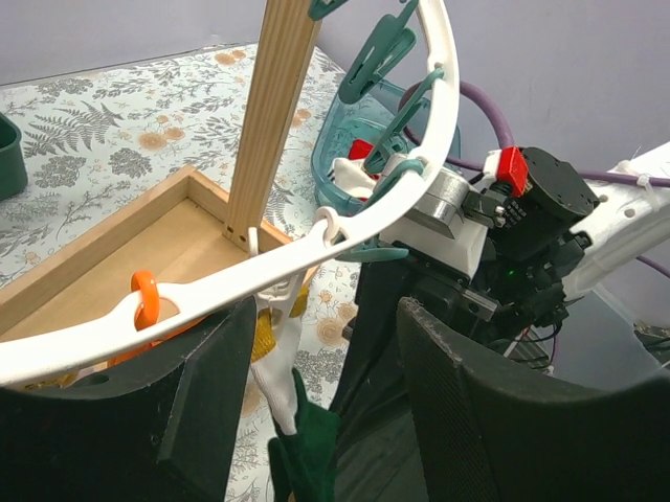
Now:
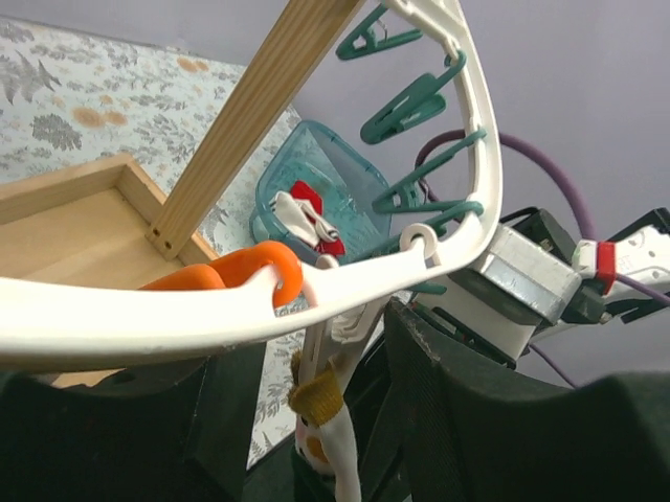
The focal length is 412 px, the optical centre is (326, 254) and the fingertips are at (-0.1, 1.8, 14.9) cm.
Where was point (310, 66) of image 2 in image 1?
[312, 32]
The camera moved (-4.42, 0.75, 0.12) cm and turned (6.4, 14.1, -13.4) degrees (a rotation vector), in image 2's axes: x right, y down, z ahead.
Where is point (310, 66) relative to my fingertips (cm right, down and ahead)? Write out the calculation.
In image 1: (312, 32)
Lens distortion: small
With the camera's turn undone = (312, 32) rotated by (-6.4, -14.1, 13.4) degrees = (258, 75)
Shift in x = 258 - 310 = -52 px
Pixels from centre = 258 - 326 = -68 px
Depth = (focal length × move right - pixels from centre × move ahead) / shift = (412 × (-4.42) - (-68) × 0.12) / (-52) = (-1821.04 - (-8.16)) / (-52) = -1812.88 / (-52) = 34.9 cm
Right of the camera ≈ -1.4 cm
Down from the camera ≈ -16.1 cm
Offset = (right, down, depth) - fingertips = (-1.4, -16.1, 34.9) - (-0.1, 1.8, 14.9) = (-1.3, -17.9, 20.0) cm
Would the fingertips close on that exact spot? no
